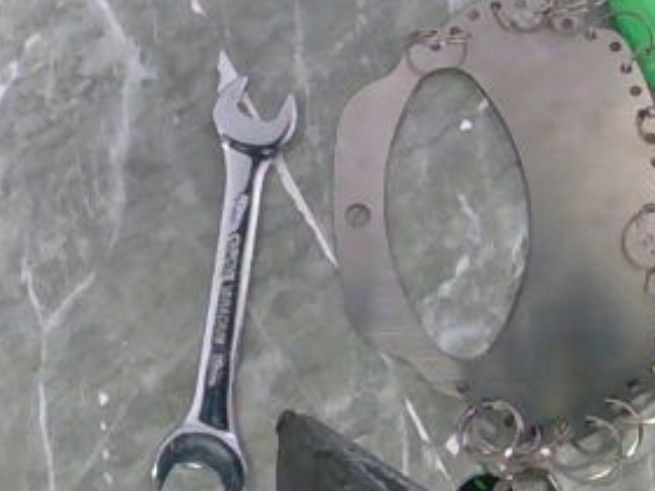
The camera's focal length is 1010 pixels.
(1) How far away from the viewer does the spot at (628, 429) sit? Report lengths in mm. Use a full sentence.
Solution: Seen from the camera, the spot at (628, 429) lies at a depth of 388 mm.
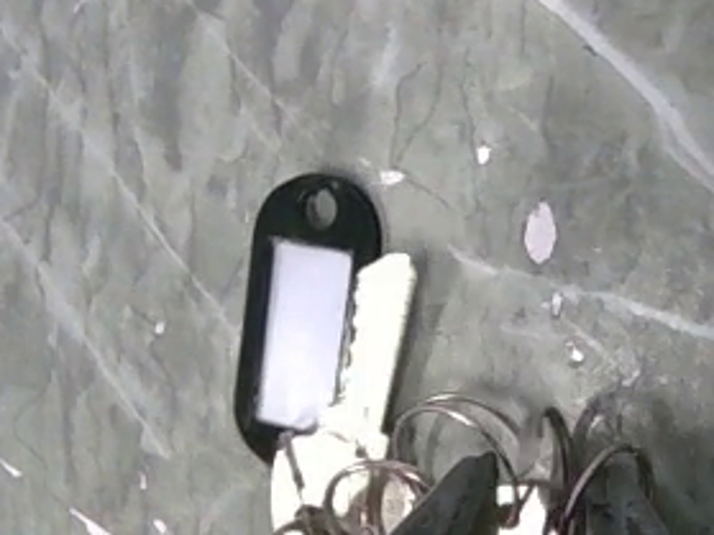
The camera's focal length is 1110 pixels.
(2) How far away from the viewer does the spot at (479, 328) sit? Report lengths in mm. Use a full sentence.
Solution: Seen from the camera, the spot at (479, 328) lies at a depth of 166 mm.
